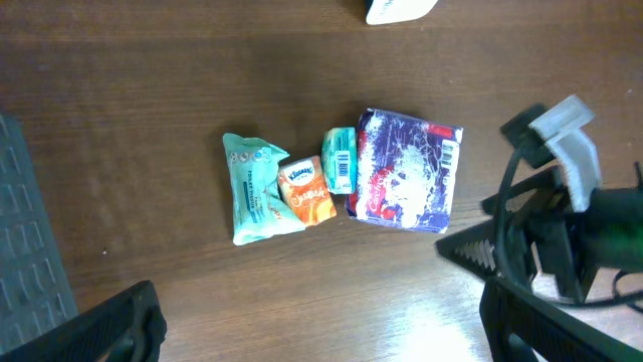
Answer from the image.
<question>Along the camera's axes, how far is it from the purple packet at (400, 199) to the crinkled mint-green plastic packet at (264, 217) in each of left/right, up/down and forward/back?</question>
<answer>15.1 cm to the left / 1.9 cm down / 1.5 cm back</answer>
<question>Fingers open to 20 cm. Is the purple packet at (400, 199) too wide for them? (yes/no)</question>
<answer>No</answer>
